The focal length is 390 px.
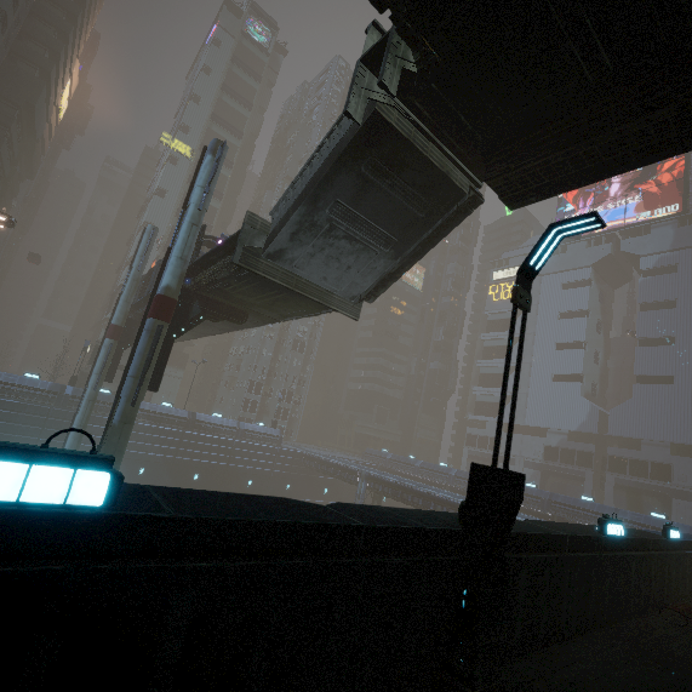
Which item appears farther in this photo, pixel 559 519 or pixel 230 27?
pixel 230 27

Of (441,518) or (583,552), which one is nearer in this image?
(441,518)

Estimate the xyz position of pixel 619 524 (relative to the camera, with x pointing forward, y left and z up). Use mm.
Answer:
(10142, -7301, -4747)

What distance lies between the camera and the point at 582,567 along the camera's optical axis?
826 centimetres

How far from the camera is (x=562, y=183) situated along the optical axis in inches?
394

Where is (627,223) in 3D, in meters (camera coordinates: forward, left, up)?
(67.40, -49.55, 21.61)

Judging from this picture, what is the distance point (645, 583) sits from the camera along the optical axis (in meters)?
10.7

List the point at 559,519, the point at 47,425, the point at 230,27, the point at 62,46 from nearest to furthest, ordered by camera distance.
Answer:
the point at 47,425, the point at 559,519, the point at 62,46, the point at 230,27

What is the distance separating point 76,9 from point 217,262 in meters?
60.4

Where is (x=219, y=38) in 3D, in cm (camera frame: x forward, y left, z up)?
(6824, 2188, 5345)

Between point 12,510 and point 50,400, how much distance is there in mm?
42288

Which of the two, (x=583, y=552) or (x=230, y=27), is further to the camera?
(x=230, y=27)

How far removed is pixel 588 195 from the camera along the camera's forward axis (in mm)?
74642

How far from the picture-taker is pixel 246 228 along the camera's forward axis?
13158mm

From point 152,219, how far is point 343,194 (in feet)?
192

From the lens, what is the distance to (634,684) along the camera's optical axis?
6519mm

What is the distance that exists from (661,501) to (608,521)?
5908cm

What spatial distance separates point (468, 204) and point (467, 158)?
1.67 m

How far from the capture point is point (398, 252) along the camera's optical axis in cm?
1410

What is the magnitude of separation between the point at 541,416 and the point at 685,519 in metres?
23.5

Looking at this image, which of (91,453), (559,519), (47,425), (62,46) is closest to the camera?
(91,453)

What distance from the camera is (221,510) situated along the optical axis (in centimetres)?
401

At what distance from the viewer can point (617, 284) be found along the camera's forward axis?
248 ft
